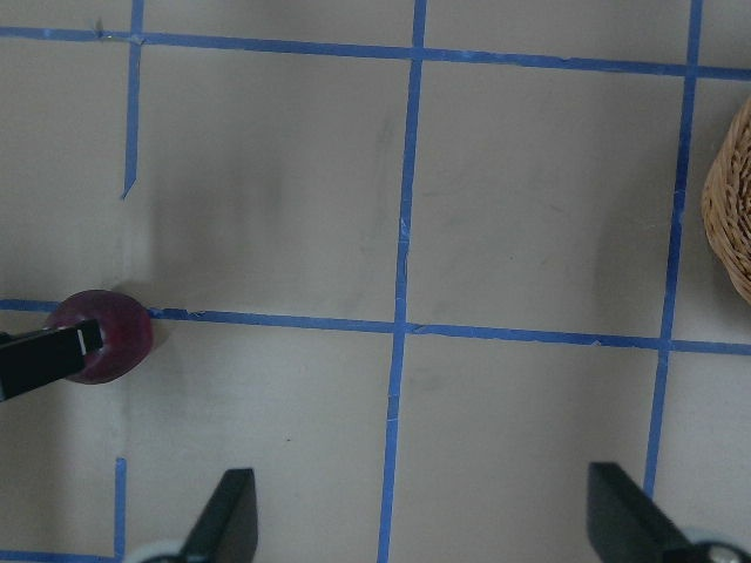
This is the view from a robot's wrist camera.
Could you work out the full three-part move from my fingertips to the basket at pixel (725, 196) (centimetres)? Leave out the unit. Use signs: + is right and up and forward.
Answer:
[+24.4, +9.3, +25.3]
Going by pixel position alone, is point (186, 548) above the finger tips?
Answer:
no
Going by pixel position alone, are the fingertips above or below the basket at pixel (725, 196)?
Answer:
below
